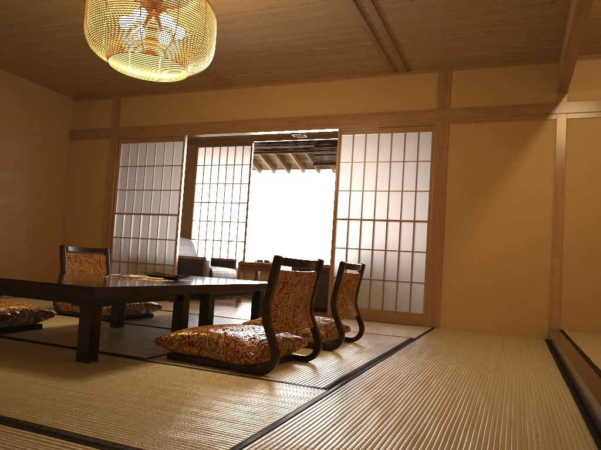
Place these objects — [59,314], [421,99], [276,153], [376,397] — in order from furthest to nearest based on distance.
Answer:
[276,153], [421,99], [59,314], [376,397]

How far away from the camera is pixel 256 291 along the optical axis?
3.95m

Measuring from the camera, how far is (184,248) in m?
6.96

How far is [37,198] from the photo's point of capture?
6.40 meters

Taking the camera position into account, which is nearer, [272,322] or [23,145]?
[272,322]

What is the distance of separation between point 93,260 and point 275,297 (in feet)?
8.60

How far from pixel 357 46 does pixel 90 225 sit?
158 inches

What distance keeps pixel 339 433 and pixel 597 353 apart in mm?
2258

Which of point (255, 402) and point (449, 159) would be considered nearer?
point (255, 402)

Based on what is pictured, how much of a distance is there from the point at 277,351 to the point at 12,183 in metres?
5.11

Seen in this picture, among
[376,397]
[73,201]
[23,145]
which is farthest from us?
[73,201]

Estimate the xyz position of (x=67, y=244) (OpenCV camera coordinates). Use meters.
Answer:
(-2.99, 0.11, 6.69)

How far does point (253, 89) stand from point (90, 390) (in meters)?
4.49

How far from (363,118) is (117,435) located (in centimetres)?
436

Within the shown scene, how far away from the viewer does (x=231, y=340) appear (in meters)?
2.44

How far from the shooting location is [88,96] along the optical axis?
22.1ft

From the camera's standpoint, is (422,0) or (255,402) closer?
(255,402)

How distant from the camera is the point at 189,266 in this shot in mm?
6366

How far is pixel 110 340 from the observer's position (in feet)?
9.88

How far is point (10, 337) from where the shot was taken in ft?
9.55

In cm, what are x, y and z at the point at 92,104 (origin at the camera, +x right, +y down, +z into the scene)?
(-268, -169, 671)

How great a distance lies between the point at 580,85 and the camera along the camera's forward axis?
180 inches

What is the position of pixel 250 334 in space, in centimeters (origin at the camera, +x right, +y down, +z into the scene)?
(-24, 49, 254)
